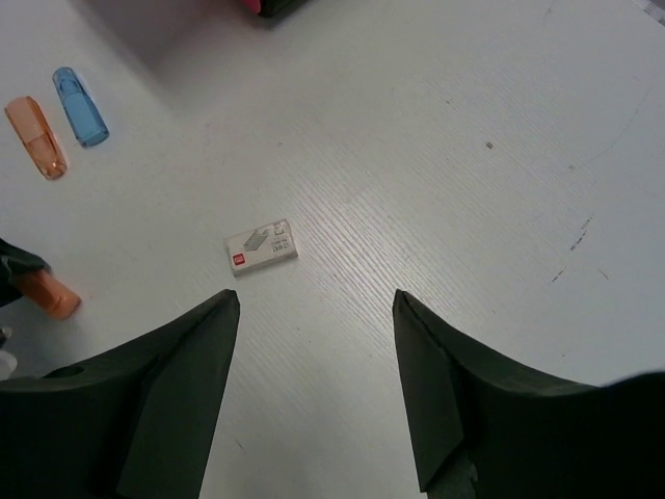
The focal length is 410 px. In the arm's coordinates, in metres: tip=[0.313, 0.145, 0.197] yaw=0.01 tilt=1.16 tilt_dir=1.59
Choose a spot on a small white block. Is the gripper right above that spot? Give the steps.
Small white block: pixel (262, 246)
Spot straight below the gripper: (328, 339)
Error right in the image ≈ -0.053 m
Error up in the image ≈ 0.072 m
Image right, in the arm's axes = (cos(yaw), sin(yaw)) = (cos(0.01), sin(0.01)) = (1.000, 0.010)
Image up, in the arm's axes = (-sin(yaw), cos(yaw)) = (-0.010, 1.000)
Move = error right × image right + error up × image up = -0.053 × (1.000, 0.010) + 0.072 × (-0.010, 1.000) = (-0.054, 0.071) m
Goal = tip + move = (0.313, 0.145) + (-0.054, 0.071) = (0.259, 0.216) m
Distance to move = √((-0.054)² + 0.071²) = 0.089 m
Lined up (within 0.02 m)? 0.089 ≥ 0.02, so no
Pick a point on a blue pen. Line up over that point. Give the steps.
Blue pen: pixel (86, 122)
Spot straight below the gripper: (328, 339)
Error right in the image ≈ -0.218 m
Error up in the image ≈ 0.188 m
Image right, in the arm's axes = (cos(yaw), sin(yaw)) = (cos(0.01), sin(0.01)) = (1.000, 0.010)
Image up, in the arm's axes = (-sin(yaw), cos(yaw)) = (-0.010, 1.000)
Move = error right × image right + error up × image up = -0.218 × (1.000, 0.010) + 0.188 × (-0.010, 1.000) = (-0.220, 0.186) m
Goal = tip + move = (0.313, 0.145) + (-0.220, 0.186) = (0.093, 0.331) m
Distance to move = √((-0.220)² + 0.186²) = 0.288 m
Lined up before the move (within 0.02 m)? 0.288 ≥ 0.02, so no
